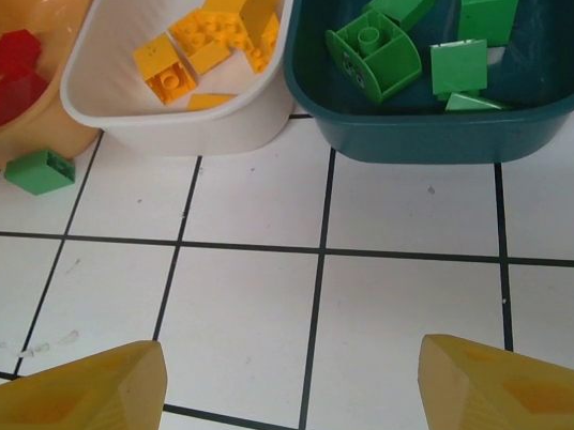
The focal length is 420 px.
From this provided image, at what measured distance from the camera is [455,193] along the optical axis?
0.250 m

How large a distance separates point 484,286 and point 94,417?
211 millimetres

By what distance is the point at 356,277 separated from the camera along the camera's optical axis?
9.67 inches

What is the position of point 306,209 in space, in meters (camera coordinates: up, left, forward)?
(0.004, -0.013, 0.272)

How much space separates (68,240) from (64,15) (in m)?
0.267

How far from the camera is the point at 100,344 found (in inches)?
10.73

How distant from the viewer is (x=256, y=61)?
313mm

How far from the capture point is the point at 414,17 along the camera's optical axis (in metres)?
0.296

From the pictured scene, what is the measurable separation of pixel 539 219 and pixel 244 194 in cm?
17.7

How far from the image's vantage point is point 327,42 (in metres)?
0.286

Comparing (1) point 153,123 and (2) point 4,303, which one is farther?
(2) point 4,303

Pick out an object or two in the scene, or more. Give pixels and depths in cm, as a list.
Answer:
- far-edge teal tray (431, 142): 22.1 cm
- dark teal tray (571, 51): 23.7 cm

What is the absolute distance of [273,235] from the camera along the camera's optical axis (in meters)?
0.270

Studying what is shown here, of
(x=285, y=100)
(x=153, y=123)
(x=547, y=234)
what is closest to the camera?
(x=547, y=234)

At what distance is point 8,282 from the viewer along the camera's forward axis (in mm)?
314

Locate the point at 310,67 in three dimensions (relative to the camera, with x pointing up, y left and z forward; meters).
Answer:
(0.093, -0.015, 0.265)

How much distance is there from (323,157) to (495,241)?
4.55 inches

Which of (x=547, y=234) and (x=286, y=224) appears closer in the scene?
(x=547, y=234)
